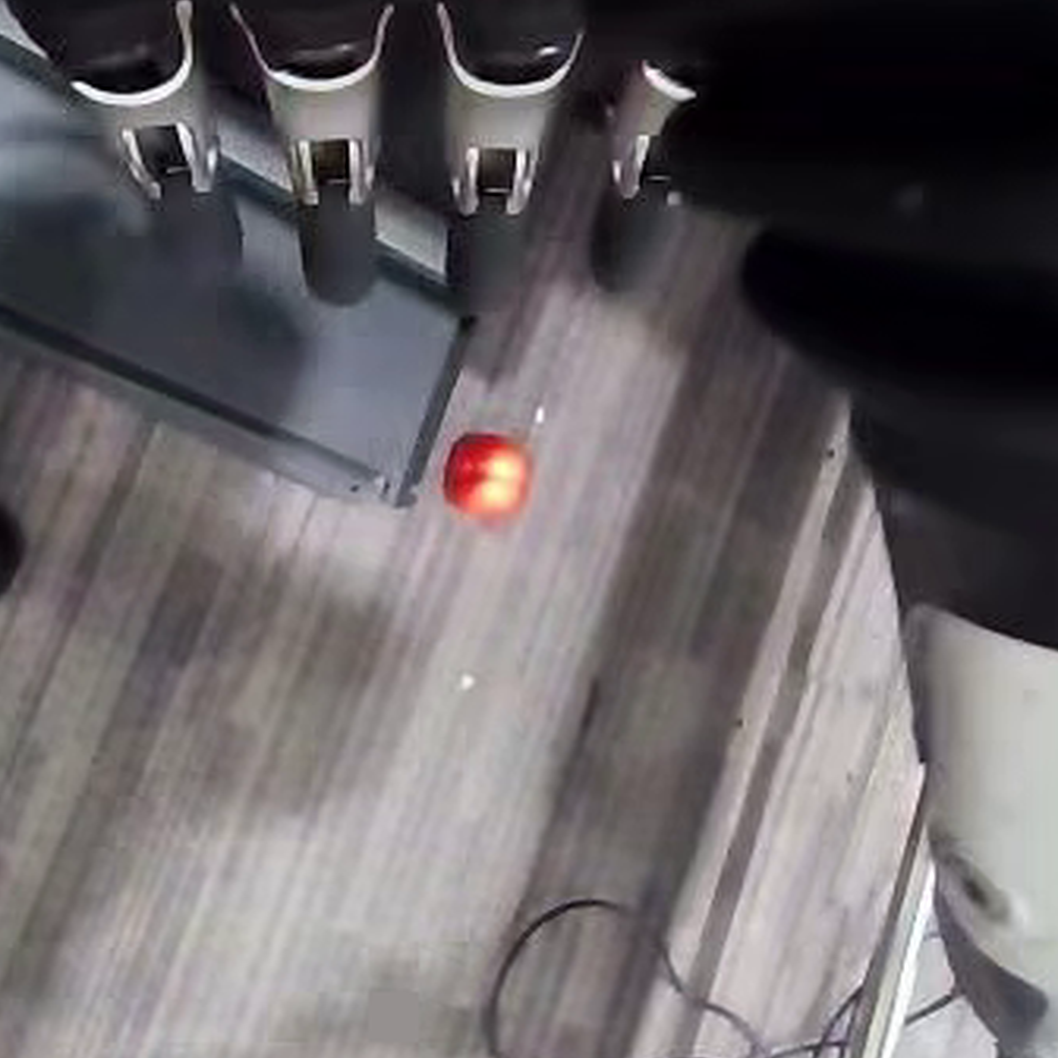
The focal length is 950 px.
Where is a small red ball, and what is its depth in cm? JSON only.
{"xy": [486, 477], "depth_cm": 64.9}
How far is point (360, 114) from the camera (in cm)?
13.1
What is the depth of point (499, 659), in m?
0.723
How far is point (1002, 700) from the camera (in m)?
0.104
